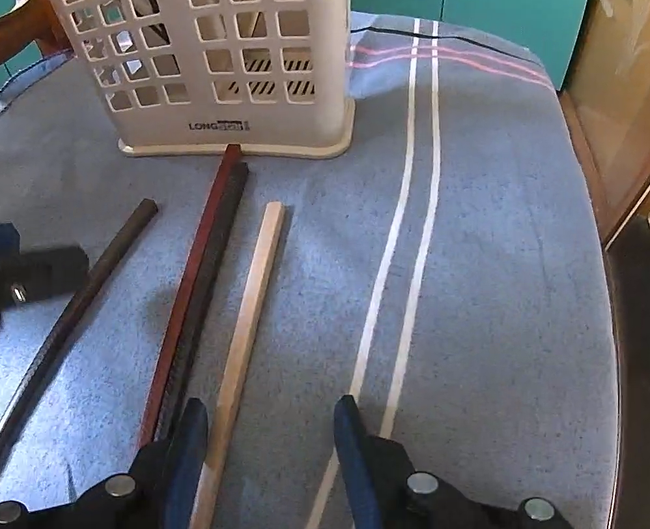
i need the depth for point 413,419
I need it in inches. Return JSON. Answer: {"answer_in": 4.7}
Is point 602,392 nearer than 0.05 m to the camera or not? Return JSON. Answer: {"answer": false}
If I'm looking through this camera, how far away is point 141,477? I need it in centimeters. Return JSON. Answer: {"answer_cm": 7.5}
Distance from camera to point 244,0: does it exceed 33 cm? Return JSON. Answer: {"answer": false}
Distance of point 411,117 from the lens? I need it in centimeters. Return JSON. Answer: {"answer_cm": 20.7}
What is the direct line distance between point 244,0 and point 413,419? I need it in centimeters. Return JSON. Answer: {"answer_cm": 16.7}
